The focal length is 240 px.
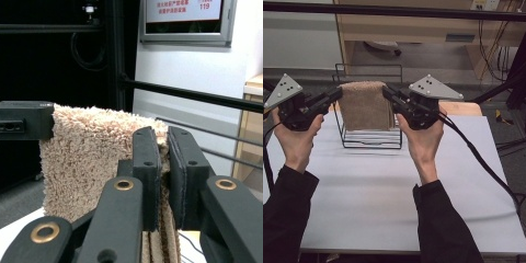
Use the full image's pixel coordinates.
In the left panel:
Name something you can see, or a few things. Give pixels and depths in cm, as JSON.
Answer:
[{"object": "towel", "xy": [88, 159], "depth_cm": 15.7}]

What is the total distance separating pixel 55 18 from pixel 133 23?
1.452 feet

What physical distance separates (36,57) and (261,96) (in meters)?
1.193

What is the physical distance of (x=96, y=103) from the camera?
1.666m

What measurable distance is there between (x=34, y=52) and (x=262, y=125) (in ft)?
4.204

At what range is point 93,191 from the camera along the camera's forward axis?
16.0 centimetres

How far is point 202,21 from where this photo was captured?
1269mm

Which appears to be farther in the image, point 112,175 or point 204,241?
point 112,175

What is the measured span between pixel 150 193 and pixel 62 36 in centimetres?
143.8

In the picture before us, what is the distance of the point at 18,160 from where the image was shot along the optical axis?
1538 millimetres

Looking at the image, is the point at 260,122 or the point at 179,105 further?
the point at 179,105

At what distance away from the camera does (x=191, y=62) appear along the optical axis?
55.07 inches

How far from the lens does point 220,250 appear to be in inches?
2.55

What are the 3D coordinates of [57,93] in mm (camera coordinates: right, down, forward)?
(-444, -228, 1446)

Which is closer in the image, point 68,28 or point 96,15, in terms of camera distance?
point 68,28

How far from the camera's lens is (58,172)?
17.5 centimetres

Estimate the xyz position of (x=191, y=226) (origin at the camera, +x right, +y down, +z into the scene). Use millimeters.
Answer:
(21, 33, 81)

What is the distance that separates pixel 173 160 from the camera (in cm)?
8.7
